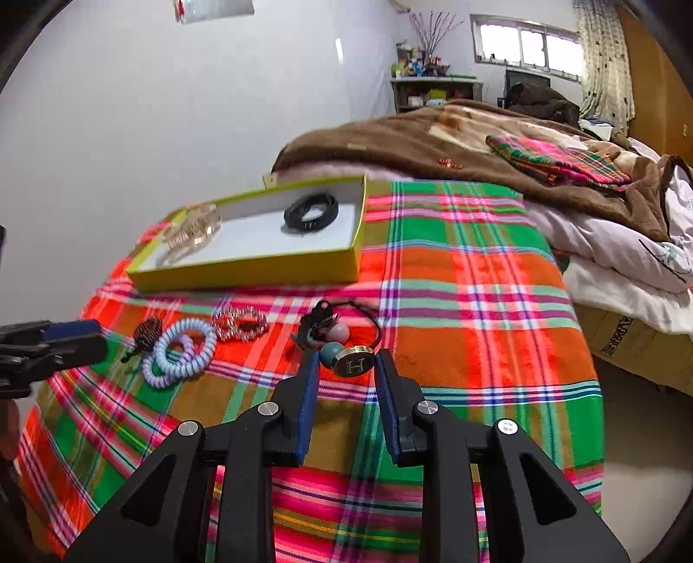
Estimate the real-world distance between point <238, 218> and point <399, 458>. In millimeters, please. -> 356 mm
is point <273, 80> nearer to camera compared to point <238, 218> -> no
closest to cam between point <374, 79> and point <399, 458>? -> point <399, 458>
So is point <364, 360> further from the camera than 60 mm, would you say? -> yes
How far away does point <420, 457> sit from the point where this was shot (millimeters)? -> 65 mm
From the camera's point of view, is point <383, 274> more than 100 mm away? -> yes
